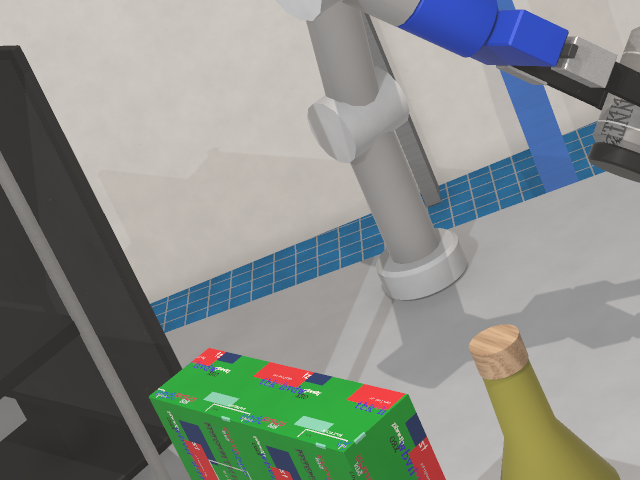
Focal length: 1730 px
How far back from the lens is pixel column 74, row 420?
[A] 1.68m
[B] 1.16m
A
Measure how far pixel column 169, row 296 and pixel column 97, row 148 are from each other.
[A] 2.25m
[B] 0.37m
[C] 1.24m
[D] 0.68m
B
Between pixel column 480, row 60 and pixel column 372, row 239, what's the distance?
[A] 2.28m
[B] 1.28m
A
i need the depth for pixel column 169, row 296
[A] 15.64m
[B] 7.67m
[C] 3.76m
C
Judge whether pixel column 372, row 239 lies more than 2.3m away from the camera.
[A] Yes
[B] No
A
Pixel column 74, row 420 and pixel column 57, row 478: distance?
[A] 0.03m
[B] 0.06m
B
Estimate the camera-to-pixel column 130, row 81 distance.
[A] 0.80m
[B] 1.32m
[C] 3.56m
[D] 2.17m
C
